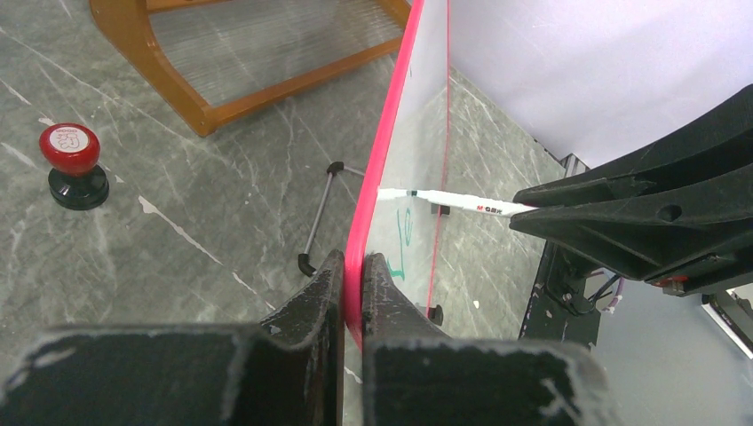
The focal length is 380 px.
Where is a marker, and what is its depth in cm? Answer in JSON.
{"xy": [487, 206], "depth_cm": 23.0}
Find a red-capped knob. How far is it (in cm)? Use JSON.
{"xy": [69, 142], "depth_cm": 28.1}
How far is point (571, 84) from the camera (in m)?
0.729
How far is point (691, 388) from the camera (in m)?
0.617
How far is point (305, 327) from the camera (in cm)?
7.9
